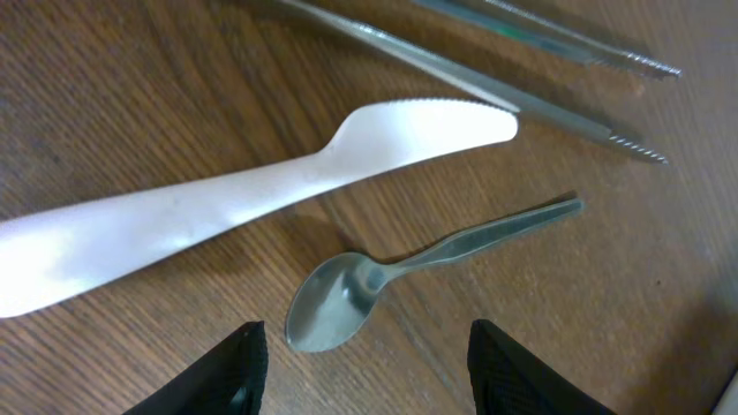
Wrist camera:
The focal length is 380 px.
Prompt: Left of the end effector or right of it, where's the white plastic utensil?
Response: Left.

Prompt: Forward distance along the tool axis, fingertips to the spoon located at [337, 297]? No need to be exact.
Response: 3cm.

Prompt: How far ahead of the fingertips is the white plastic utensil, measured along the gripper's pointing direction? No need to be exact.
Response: 1cm.

